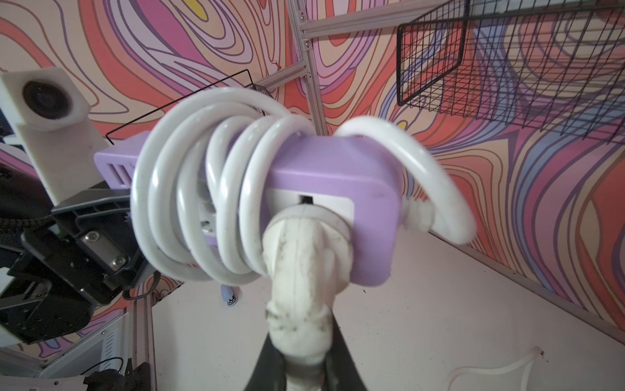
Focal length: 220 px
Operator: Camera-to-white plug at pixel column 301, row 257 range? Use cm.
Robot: About 6.7 cm.
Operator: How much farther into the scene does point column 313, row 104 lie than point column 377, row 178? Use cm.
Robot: About 65.2 cm.
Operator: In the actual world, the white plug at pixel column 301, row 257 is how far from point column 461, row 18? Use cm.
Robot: About 40.2 cm.
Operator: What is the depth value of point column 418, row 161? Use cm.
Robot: About 8.1 cm.
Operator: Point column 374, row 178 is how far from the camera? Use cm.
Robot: About 7.6 cm.
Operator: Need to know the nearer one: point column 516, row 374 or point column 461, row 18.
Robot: Point column 461, row 18.
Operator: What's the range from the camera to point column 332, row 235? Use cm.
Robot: About 7.4 cm.
